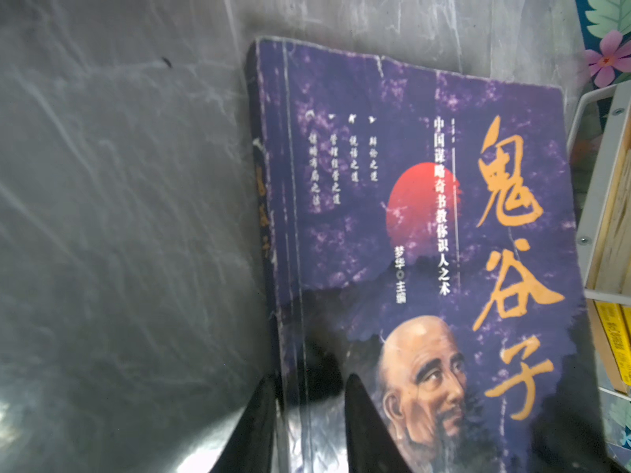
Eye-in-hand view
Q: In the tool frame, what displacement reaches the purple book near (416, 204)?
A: 4.3 cm to the right, 5.2 cm up, 3.9 cm forward.
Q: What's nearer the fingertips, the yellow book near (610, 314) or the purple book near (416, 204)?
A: The purple book.
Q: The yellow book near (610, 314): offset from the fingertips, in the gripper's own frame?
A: 23.9 cm to the right, 5.6 cm down, 9.8 cm forward.
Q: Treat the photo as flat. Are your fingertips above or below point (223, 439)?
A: Above.
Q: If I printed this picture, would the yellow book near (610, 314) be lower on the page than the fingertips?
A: No.
